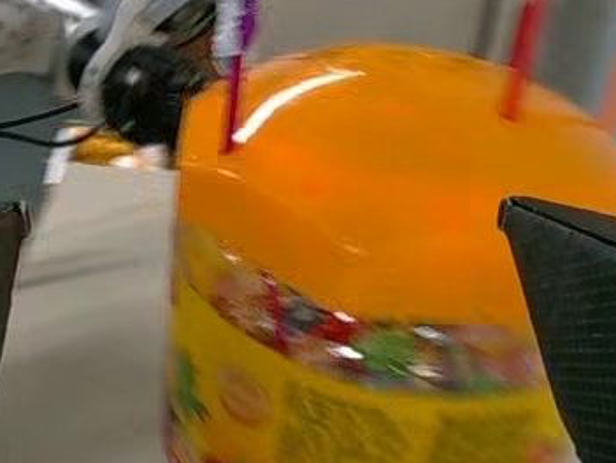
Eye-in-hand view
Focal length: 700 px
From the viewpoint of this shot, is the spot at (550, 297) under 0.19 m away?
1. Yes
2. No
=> 1
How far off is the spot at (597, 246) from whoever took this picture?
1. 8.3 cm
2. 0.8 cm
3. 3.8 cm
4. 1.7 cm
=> 1
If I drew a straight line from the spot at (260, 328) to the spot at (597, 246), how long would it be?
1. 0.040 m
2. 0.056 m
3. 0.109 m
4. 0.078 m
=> 3
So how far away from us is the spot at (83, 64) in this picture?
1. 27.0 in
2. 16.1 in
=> 2
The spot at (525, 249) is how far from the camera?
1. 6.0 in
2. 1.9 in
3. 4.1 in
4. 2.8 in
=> 3
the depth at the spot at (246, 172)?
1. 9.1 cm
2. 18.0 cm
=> 2
